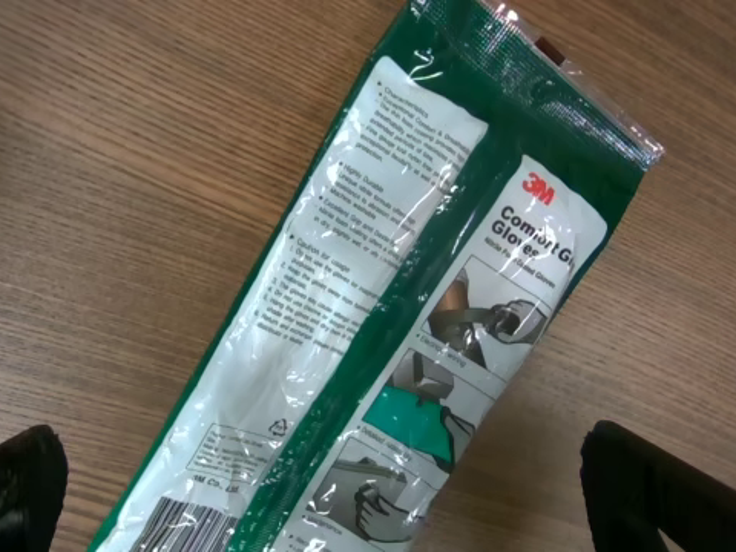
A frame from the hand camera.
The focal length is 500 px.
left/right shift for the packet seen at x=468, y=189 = Right: 5.9 centimeters
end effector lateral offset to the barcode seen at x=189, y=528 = Left: 5.6 centimeters
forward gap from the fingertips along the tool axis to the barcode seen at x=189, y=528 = 6.8 centimeters
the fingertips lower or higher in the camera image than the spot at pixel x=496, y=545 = Higher
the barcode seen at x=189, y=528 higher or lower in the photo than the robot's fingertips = Lower
